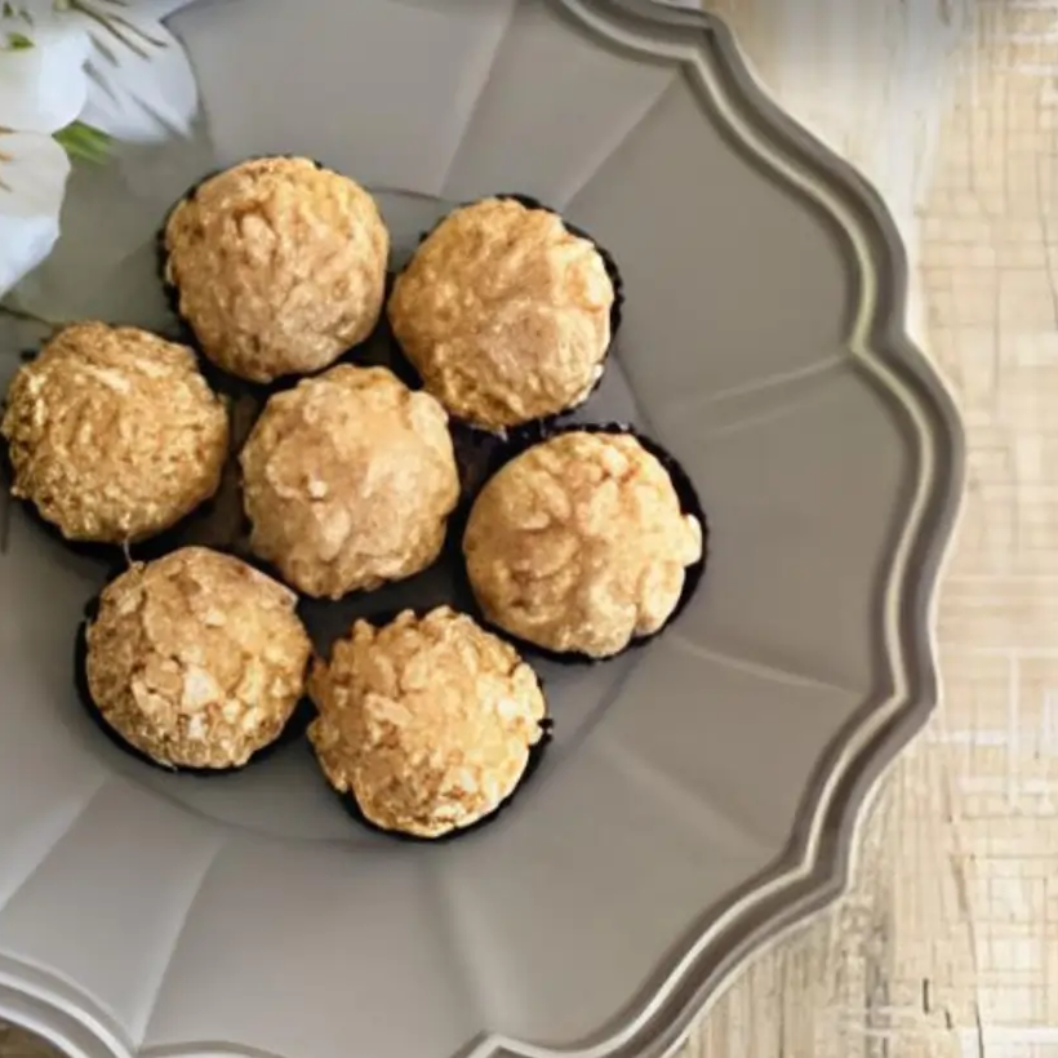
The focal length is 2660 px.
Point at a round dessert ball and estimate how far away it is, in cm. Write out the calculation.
Pixel: (579, 545)
Edge pixels: (471, 585), (685, 512)
Span in the image = √((685 - 471)² + (585 - 512)²) = 226 px
Real span ≈ 3.4 cm
Distance = focal length × real span / span in the image = 2660 × 3.4 / 226 = 40.0 cm
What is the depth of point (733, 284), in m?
0.424
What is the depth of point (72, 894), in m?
0.411
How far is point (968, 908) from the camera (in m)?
0.421
